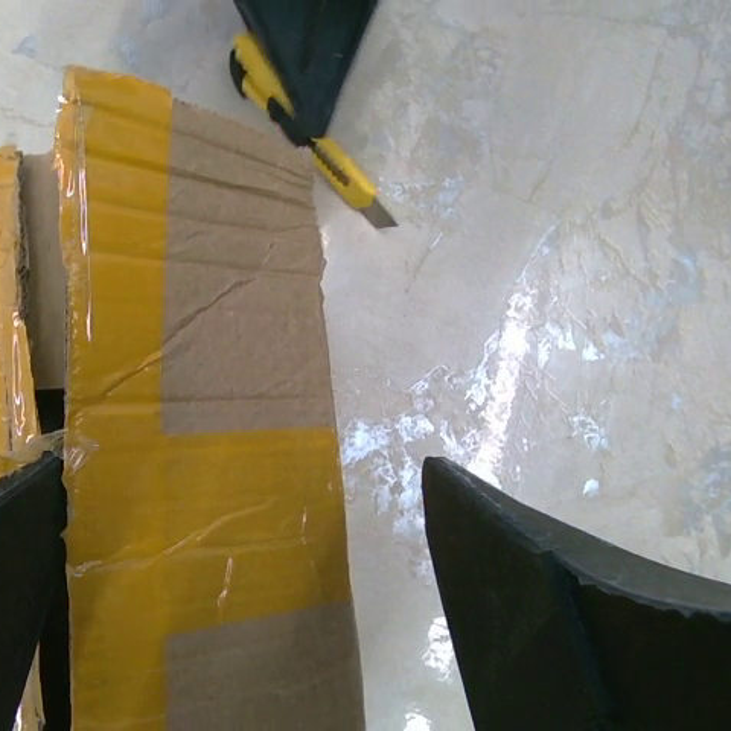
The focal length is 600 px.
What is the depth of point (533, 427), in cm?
34.3
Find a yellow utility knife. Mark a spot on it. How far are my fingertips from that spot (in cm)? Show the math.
Where the fingertips would meet: at (246, 468), depth ≈ 14.8 cm
Yellow utility knife: at (255, 76), depth ≈ 36.0 cm
Ahead = object depth − fingertip depth = 36.0 − 14.8 = 21.2 cm
Right of the fingertips ≈ -0.7 cm
Down from the fingertips ≈ -20.3 cm
Distance = √(ahead² + right² + down²) = √(21.2² + (-0.7)² + (-20.3)²) = 29.4 cm
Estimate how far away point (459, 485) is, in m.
0.12
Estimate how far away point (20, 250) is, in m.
0.18
